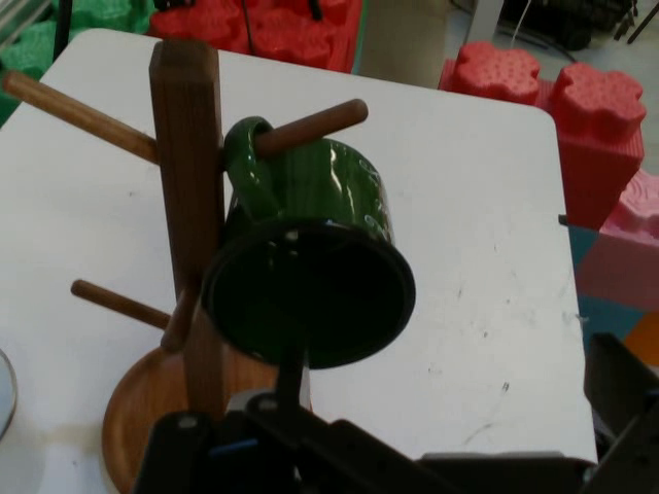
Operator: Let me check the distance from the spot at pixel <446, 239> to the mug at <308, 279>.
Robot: about 32.7 cm
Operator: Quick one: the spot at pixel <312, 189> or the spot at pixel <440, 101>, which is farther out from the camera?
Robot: the spot at pixel <440, 101>
